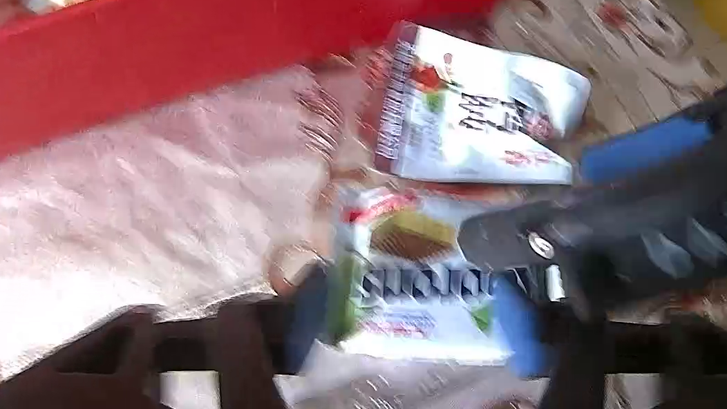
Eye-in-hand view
If an object at the centre and the cloth at pixel (90, 202) were listed from right to left, would the cloth at pixel (90, 202) be listed after or before the centre object?
Options: after | before
Answer:
after
If this photo were cropped to just its right half, would most of the cloth at pixel (90, 202) survive the crop?
Options: yes | no
Answer:
no
If this photo were printed on thin paper and viewed from the printed side, on which side would the red box at pixel (194, 44) be: left or right?
Options: right | left
Answer:
left
To push the red box at pixel (194, 44) off the farther of the photo's left and right edges, which side of it do I poke, right or left?
Options: left | right
Answer:
left
